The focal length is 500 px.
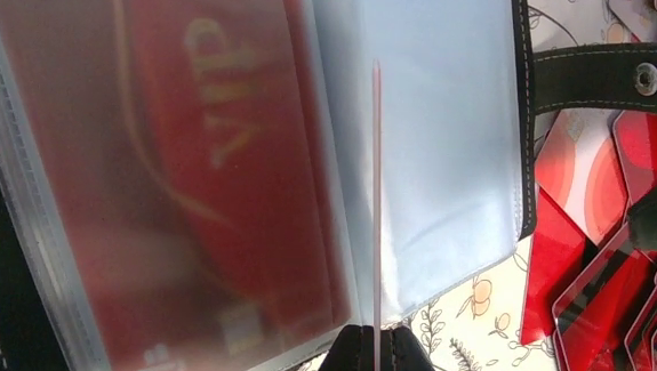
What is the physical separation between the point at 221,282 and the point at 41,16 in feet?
0.196

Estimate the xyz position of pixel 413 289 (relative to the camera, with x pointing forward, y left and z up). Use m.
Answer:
(0.134, -0.023, -0.028)

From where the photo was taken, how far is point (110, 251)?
9.7 cm

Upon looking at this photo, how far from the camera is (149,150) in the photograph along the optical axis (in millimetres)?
97

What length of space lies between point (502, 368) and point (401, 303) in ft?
0.267

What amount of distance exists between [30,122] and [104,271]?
30mm

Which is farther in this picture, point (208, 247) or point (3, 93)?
point (208, 247)

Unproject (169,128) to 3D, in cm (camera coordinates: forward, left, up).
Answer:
(9.8, 3.0, 1.1)

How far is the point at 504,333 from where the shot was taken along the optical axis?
0.601 feet

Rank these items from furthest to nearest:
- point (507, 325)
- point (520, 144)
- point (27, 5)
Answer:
point (507, 325) → point (520, 144) → point (27, 5)

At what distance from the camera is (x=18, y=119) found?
8.6 cm

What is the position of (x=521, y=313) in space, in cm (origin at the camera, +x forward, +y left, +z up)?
(18.6, -7.5, -4.9)

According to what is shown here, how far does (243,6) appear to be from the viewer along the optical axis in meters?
0.100

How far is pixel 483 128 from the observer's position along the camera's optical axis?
0.140 meters

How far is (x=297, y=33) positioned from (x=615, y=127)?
149 mm

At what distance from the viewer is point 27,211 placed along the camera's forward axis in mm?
90

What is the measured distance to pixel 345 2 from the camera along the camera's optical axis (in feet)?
0.359

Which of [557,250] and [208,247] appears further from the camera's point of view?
[557,250]

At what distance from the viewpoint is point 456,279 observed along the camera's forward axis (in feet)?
0.470

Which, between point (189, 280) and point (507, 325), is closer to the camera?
point (189, 280)

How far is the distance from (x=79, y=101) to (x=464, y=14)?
0.309ft

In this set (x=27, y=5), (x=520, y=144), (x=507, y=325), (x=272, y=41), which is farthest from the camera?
(x=507, y=325)

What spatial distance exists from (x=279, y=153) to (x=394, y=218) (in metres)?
0.036
